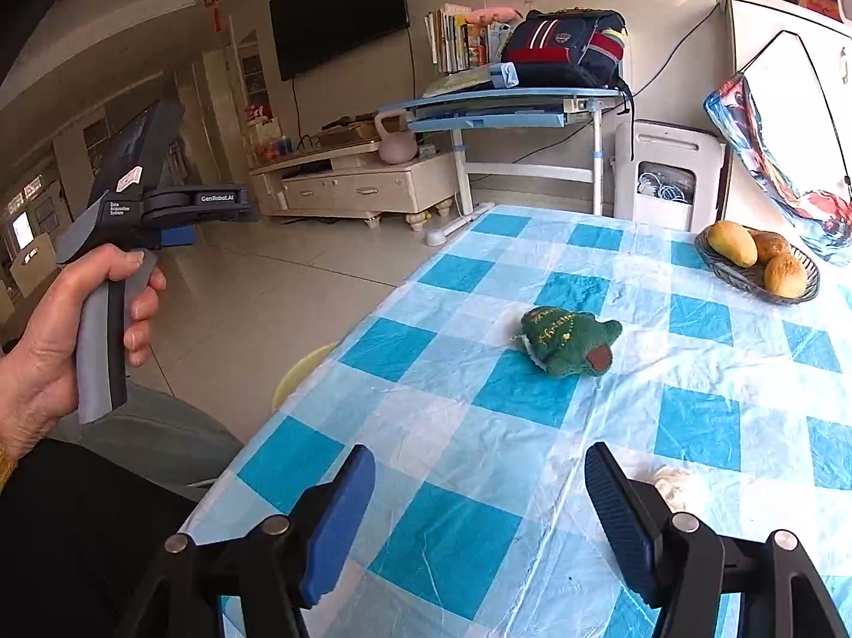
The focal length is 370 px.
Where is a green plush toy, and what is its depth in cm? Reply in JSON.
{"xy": [567, 340], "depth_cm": 21.8}
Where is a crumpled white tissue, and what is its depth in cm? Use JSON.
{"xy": [676, 484], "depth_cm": 14.7}
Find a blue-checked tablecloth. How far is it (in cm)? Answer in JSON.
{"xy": [528, 388], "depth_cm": 22.5}
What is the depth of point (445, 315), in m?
0.29
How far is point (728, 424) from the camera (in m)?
0.18
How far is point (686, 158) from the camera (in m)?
0.89
